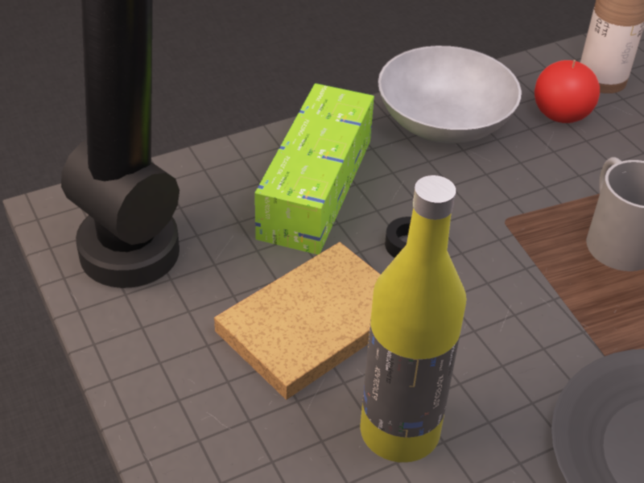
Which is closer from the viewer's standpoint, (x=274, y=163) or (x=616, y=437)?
(x=616, y=437)

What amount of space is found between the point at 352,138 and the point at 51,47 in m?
1.64

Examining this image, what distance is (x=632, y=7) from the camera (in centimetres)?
125.6

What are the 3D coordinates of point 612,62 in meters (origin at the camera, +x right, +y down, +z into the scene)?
(0.381, -0.235, 1.309)

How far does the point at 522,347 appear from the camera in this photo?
3.345 ft

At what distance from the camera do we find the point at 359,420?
0.95 meters

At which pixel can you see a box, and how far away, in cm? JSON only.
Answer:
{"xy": [303, 319], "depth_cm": 100.7}

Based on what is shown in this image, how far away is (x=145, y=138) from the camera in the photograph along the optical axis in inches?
38.28

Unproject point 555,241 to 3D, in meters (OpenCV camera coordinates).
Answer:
(0.265, 0.000, 1.133)

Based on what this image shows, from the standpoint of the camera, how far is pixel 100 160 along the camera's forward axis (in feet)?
3.20

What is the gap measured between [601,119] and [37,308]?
114.3cm

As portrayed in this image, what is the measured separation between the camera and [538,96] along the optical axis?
126.7 cm

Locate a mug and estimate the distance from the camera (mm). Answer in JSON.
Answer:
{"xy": [619, 216], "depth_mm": 1059}

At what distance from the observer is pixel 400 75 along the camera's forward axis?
1302 millimetres

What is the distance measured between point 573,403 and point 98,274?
0.50 metres

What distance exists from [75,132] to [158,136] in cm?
19.3

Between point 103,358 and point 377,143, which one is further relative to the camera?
point 377,143

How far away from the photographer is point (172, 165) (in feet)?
3.96

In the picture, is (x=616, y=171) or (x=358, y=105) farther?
(x=358, y=105)
